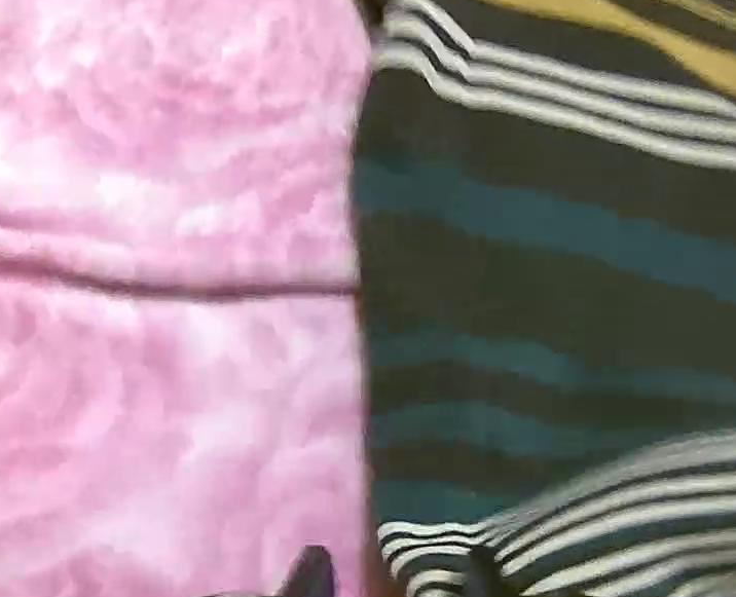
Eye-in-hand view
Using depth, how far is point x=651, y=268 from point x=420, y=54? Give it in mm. My estimate is 123 millimetres.
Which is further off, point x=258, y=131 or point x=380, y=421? Point x=258, y=131, it's more distant.
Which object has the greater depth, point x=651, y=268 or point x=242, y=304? That's point x=651, y=268.
